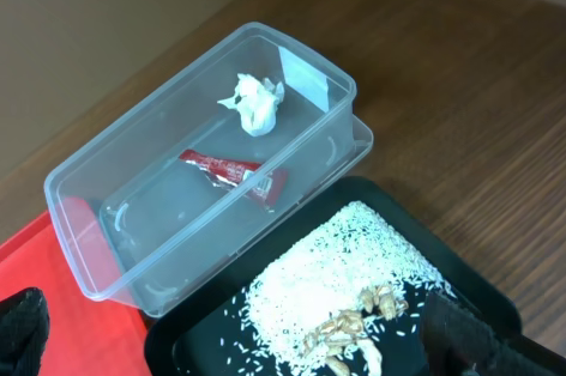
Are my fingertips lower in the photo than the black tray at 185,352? no
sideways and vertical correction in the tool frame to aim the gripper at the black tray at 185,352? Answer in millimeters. 49mm left / 254mm down
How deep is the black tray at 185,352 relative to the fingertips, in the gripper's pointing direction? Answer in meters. 0.20m
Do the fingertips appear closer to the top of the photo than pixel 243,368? yes
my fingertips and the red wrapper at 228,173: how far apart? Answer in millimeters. 362mm
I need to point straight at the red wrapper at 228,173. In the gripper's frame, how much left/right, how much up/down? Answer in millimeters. 9mm left / 126mm down
